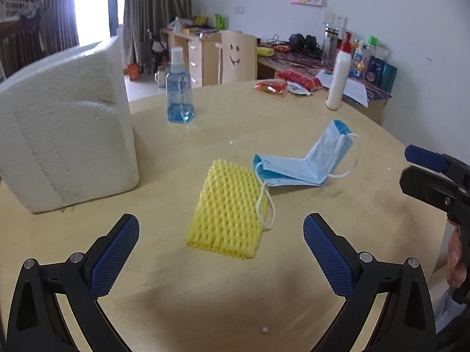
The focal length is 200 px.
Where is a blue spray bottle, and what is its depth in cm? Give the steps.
Pixel: (179, 87)
Edges: (165, 85), (191, 84)
Size in pixels = sqrt((191 - 165)**2 + (85 - 84)**2) = 26 px
Physical size ~ 4.2 cm
Distance from the camera = focal length * physical size / size in pixels = 200 * 4.2 / 26 = 32.3 cm
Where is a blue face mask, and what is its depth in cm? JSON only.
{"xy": [303, 161], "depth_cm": 25.1}
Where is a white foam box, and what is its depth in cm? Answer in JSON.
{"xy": [57, 132], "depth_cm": 13.5}
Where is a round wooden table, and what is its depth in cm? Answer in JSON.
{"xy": [186, 287], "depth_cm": 14.0}
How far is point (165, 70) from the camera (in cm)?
235.0
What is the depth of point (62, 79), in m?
0.112
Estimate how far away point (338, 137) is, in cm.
17.9
